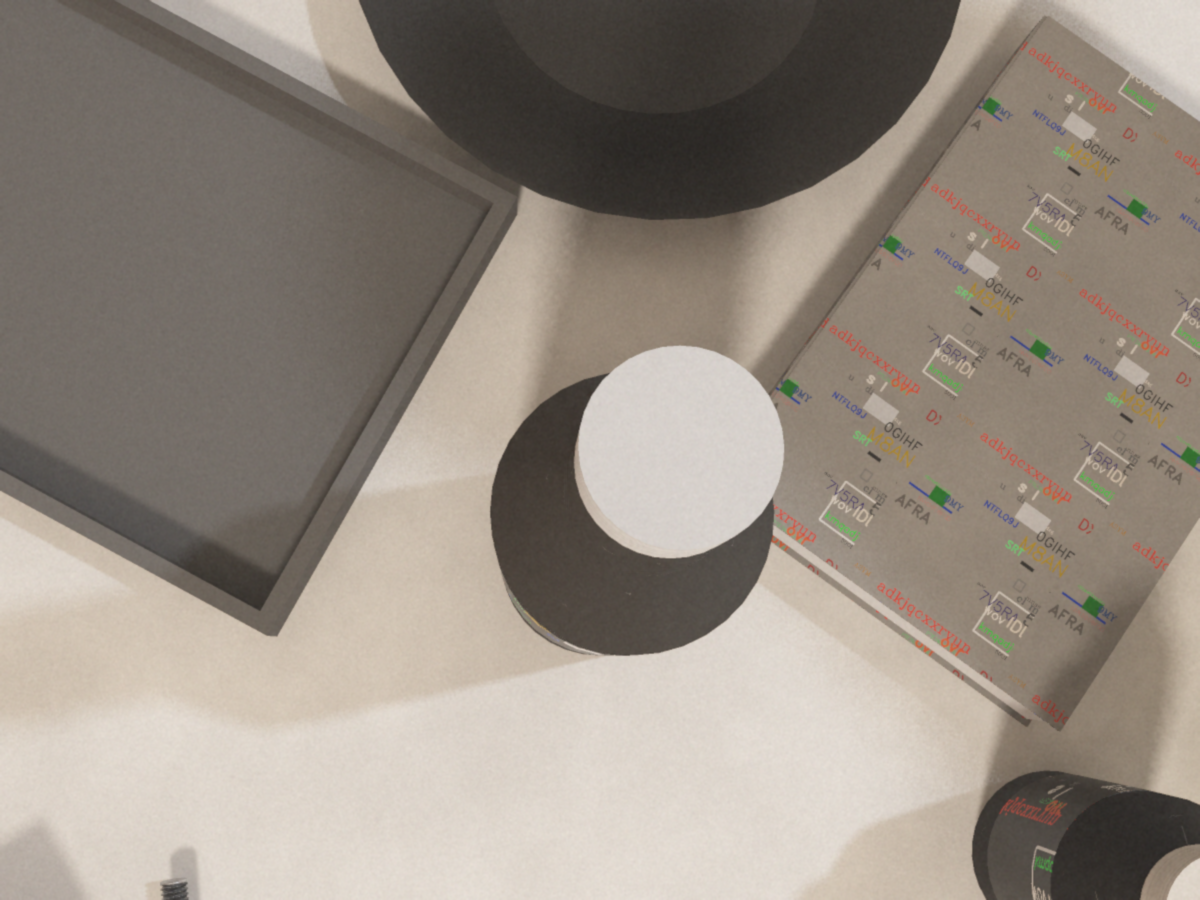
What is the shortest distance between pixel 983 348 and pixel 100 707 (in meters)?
0.283

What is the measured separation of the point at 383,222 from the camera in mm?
442

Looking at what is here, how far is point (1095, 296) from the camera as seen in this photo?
1.394 feet

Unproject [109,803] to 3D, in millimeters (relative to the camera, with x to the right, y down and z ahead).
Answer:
(-144, 104, 415)

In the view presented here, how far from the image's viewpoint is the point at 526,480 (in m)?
0.276

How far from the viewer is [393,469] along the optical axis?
0.434 m

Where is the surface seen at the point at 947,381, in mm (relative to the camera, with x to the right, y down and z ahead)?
(103, -20, 419)

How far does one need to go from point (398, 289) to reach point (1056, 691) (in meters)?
0.230

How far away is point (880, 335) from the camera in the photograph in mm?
419

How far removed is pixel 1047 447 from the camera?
1.369ft

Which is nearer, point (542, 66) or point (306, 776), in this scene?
point (306, 776)

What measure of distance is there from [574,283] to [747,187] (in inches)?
2.42

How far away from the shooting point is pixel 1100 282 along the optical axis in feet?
1.396

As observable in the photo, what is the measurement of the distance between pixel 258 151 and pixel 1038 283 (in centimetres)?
24.3

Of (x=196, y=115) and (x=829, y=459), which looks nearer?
(x=829, y=459)

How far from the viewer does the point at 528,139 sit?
0.434 m
